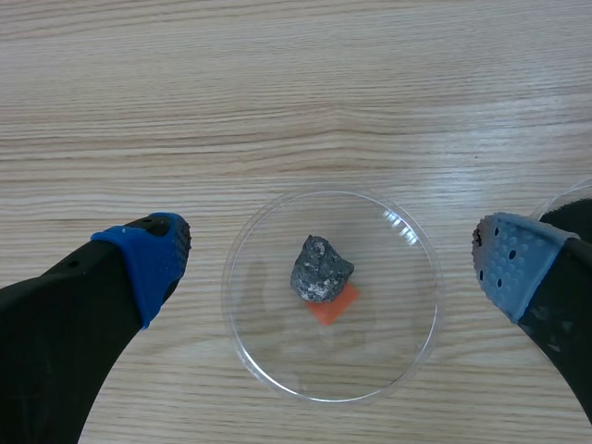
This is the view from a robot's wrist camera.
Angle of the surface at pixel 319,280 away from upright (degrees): 84
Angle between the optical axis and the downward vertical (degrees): 15
